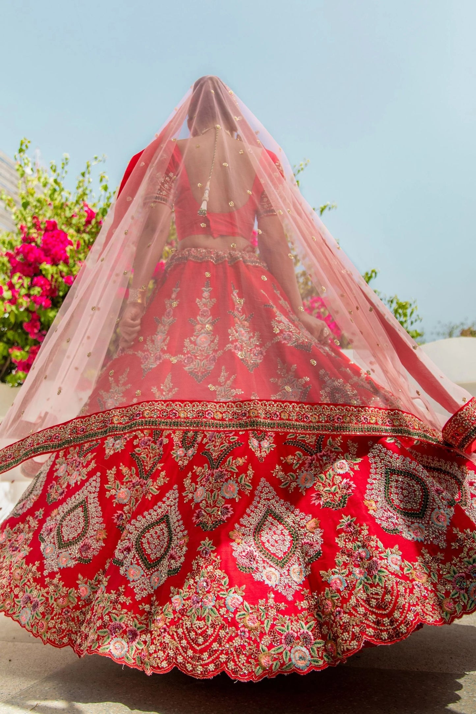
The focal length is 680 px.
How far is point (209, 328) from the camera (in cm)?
208.4
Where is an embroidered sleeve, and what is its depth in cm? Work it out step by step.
Position in the image: (165, 187)
Opposite edges: (153, 205), (176, 161)
Apparent size = √((176 - 153)² + (205 - 161)²) = 50 px
Actual size ≈ 17.2 cm
Distance = focal length · actual size / apparent size = 680 · 17.2 / 50 = 233.9 cm
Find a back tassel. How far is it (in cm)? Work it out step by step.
Position in the image: (208, 183)
Opposite edges: (202, 215), (217, 124)
Apparent size = √((217 - 202)² + (215 - 124)²) = 92 px
Actual size ≈ 30.0 cm
Distance = focal length · actual size / apparent size = 680 · 30.0 / 92 = 221.7 cm
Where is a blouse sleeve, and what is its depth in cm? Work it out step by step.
Position in the image: (264, 198)
Opposite edges: (258, 220), (275, 154)
Apparent size = √((275 - 258)² + (220 - 154)²) = 68 px
Actual size ≈ 22.7 cm
Distance = focal length · actual size / apparent size = 680 · 22.7 / 68 = 227.0 cm
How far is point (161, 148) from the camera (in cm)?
238.3
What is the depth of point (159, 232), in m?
2.291
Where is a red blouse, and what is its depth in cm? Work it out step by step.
Position in the image: (190, 206)
Opposite edges: (122, 180), (273, 215)
Apparent size = √((273 - 122)² + (215 - 180)²) = 155 px
Actual size ≈ 52.3 cm
Distance = focal length · actual size / apparent size = 680 · 52.3 / 155 = 229.4 cm
